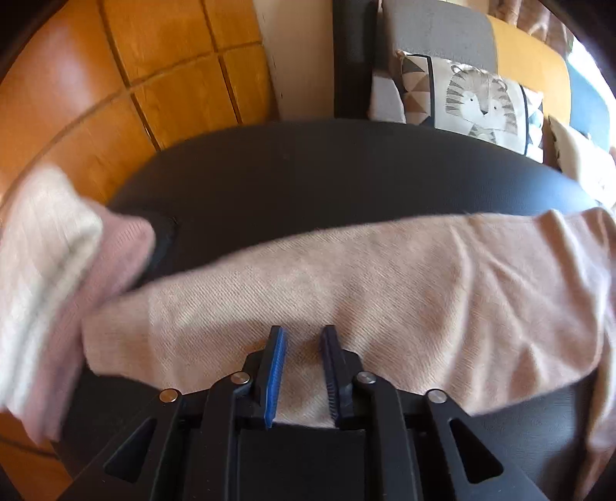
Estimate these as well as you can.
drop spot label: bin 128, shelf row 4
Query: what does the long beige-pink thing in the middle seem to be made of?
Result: it looks like it's made of soft fabric.
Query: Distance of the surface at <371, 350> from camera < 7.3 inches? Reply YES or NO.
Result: YES
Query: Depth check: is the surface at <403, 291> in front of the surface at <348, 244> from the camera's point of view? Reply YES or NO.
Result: YES
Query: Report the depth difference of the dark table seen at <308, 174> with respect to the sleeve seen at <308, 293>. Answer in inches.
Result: 3.3
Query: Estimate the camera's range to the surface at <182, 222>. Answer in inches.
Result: 8.6
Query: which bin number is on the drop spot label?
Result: the label says bin 128.
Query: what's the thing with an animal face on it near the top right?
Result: a cushion
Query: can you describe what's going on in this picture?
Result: a black two-fingered gripper is held over a dark surface with a length of beige-pink cloth spread across it. more soft fabric sits at the left edge. there's shiny orange-brown paneling and some cushions in the background.
